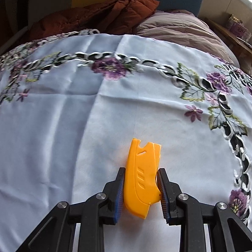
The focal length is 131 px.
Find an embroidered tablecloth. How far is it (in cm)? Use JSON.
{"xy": [57, 137], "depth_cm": 12.7}
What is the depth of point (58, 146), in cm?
12.4
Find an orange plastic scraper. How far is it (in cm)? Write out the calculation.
Location: (142, 175)
Edge pixels: (124, 179), (155, 179)
Span in the image = 155 - 124 = 31 px
True span ≈ 2.6 cm
Distance from the camera = focal length · true span / span in the image = 131 · 2.6 / 31 = 11.0 cm
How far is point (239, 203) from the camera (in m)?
0.127
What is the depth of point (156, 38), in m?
0.319
